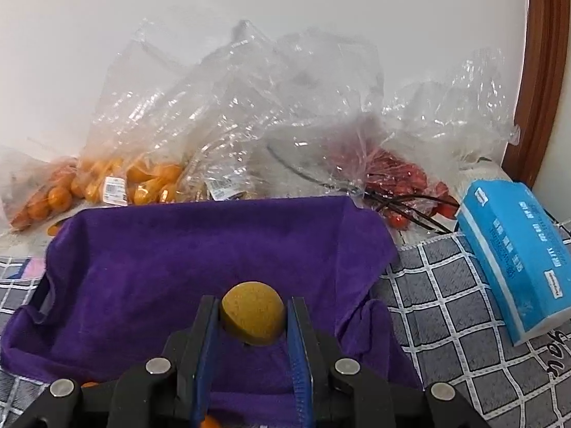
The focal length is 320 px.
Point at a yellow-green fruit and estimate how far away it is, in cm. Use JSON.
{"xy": [253, 316], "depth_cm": 11.4}
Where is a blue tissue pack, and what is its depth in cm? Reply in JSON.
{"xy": [494, 234], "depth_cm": 22.8}
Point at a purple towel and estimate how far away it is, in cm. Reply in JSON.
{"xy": [127, 279], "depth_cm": 31.7}
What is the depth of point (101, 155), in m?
0.403
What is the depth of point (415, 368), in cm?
20.4
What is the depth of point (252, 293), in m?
0.118
